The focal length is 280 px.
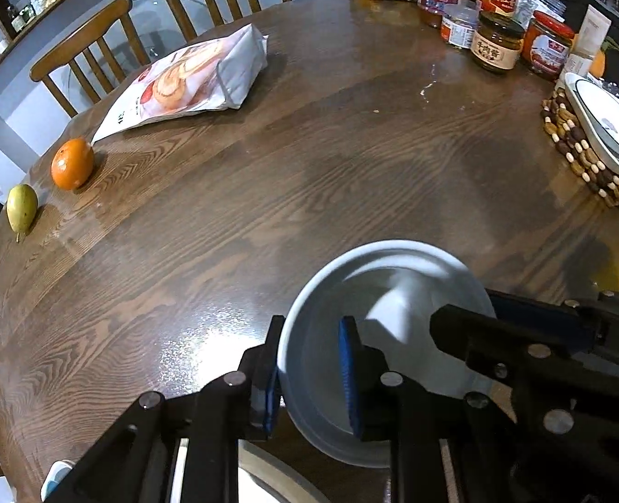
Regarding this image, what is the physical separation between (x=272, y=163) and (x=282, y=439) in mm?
188

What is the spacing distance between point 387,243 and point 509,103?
0.853ft

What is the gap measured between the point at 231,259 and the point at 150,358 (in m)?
0.091

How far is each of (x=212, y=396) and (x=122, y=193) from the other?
0.786ft

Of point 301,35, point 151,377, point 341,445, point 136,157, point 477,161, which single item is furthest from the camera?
point 301,35

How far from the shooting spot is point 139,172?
9.14 inches

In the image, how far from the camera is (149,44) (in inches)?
31.08

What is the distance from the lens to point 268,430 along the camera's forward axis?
0.065 meters

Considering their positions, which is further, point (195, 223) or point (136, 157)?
point (136, 157)

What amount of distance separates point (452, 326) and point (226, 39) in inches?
11.28

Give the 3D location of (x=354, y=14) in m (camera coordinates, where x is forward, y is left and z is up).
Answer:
(0.315, -0.065, 0.361)

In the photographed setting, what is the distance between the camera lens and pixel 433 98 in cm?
21.8

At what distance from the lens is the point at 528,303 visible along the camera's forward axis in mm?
81

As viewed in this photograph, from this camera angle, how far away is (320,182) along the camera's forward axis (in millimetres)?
195

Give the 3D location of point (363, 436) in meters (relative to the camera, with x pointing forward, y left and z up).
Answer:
(0.064, -0.014, -0.050)

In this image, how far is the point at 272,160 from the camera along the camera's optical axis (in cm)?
20.9

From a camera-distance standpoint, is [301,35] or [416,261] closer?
[416,261]

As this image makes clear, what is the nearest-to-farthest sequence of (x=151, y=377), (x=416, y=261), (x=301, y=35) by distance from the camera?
(x=416, y=261), (x=151, y=377), (x=301, y=35)

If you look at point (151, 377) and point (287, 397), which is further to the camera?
point (151, 377)

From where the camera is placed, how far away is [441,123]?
20.5cm

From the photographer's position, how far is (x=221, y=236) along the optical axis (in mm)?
189

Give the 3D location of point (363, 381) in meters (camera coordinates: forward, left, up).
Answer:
(0.077, -0.016, -0.039)

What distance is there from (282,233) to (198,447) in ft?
0.478
